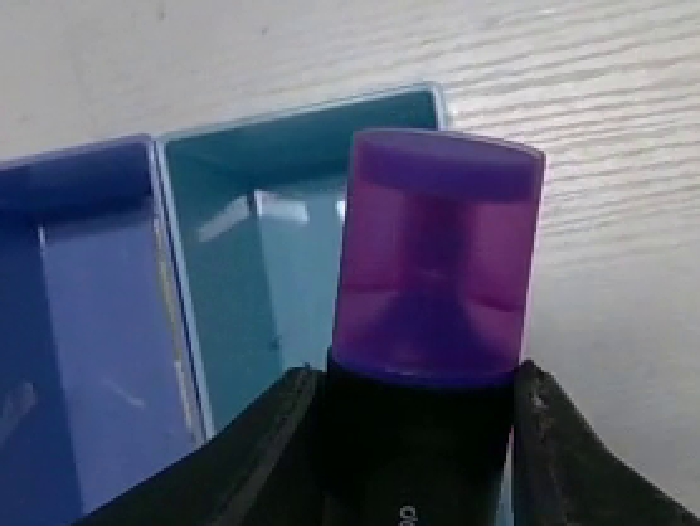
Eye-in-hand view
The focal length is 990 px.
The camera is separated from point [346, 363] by 13.5 cm.
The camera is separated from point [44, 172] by 28.1 cm.
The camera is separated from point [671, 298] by 30.1 cm.
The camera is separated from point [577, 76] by 30.8 cm.
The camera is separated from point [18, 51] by 34.7 cm.
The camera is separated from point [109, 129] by 34.0 cm.
